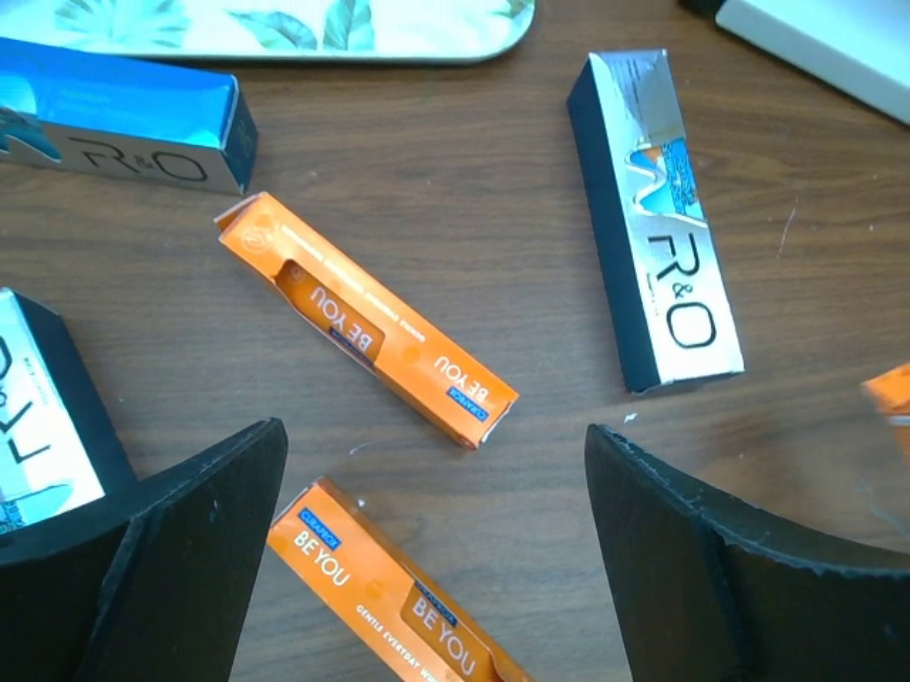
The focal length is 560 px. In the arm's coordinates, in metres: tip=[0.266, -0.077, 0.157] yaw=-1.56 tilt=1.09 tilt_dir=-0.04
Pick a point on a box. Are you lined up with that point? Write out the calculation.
Box: pixel (323, 284)
Where the gripper would land if it went straight down: (417, 459)
Offset right in the picture ≈ -0.048 m
Offset up in the picture ≈ 0.082 m
Picture right, in the arm's axes = (cos(yaw), sin(yaw)) = (cos(-1.56), sin(-1.56)) = (0.011, -1.000)
Picture up, in the arm's axes = (-sin(yaw), cos(yaw)) = (1.000, 0.011)
Move = offset right × picture right + offset up × picture up = -0.048 × (0.011, -1.000) + 0.082 × (1.000, 0.011) = (0.081, 0.049) m
Goal = tip + move = (0.266, -0.077) + (0.081, 0.049) = (0.347, -0.028) m
Length of the move = √(0.081² + 0.049²) = 0.095 m
Lined up (within 0.02 m)? 0.095 ≥ 0.02, so no
